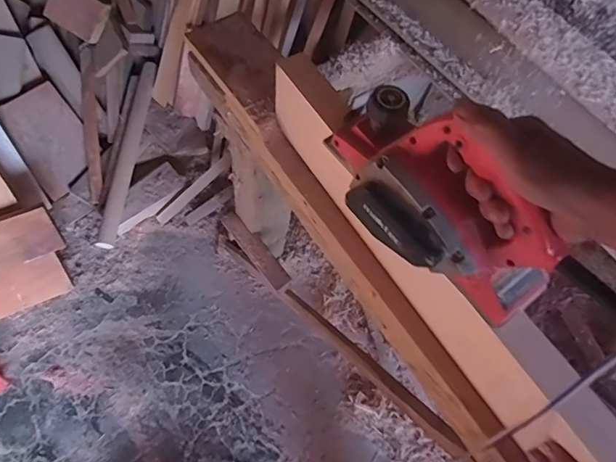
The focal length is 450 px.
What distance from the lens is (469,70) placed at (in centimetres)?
86.6

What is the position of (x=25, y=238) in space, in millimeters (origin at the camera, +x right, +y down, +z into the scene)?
(-701, 18, 1101)

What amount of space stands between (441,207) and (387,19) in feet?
2.128

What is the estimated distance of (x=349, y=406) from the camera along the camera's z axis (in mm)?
1144

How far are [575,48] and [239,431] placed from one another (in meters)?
1.057

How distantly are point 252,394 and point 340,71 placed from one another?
0.805 metres

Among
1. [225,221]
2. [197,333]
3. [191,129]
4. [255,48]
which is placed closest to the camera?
[255,48]

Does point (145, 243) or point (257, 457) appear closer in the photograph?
point (257, 457)

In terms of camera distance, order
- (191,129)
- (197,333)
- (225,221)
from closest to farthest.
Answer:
(225,221) → (197,333) → (191,129)

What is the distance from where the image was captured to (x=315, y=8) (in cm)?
114.0

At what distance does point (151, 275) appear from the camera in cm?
127.1

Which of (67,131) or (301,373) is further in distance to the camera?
(67,131)

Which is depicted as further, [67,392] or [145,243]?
[145,243]

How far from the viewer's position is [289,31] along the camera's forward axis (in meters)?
1.138

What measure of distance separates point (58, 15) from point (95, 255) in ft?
2.349

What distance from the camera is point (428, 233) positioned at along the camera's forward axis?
42.2 cm

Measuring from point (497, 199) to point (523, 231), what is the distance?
33 mm

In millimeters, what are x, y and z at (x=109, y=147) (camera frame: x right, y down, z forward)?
(-604, -254, 1354)

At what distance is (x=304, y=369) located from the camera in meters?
1.203

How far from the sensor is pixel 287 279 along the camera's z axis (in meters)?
1.009

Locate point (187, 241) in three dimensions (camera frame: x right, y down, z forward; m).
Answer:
(-0.355, 0.029, 1.324)

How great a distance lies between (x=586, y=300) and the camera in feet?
3.600

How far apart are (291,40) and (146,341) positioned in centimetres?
86.6
